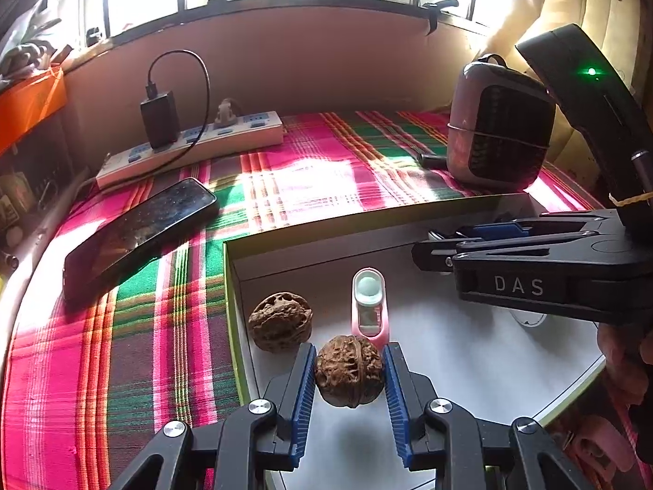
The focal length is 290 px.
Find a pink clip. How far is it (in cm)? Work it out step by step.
Pixel: (370, 318)
Edges: (351, 309), (387, 309)
Span in pixels = 387 - 351 = 36 px
Physical span ≈ 1.8 cm
Depth = focal length × physical span / span in pixels = 290 × 1.8 / 36 = 14.5 cm
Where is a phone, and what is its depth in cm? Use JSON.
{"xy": [121, 247], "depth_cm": 17.8}
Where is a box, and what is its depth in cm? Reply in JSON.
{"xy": [499, 369], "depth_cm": 14.2}
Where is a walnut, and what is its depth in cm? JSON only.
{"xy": [349, 373], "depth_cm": 10.2}
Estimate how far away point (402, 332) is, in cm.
15.6
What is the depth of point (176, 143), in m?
0.281
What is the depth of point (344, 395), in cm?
10.2
